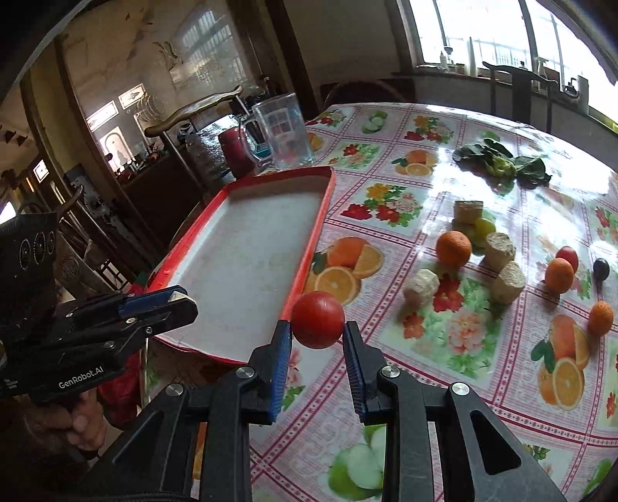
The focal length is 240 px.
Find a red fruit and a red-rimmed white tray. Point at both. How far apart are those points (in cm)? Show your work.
Red fruit: at (318, 317), depth: about 11.4 cm
Red-rimmed white tray: at (243, 258), depth: about 28.9 cm
Gap across the image: about 9.8 cm
Depth gap = 28.9 - 11.4 = 17.5 cm
Straight-line distance = sqrt(gap across the image^2 + depth gap^2) = sqrt(9.8^2 + 17.5^2) = 20.1 cm
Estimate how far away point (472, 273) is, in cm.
19.3
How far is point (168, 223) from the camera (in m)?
1.11
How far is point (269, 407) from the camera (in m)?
0.07
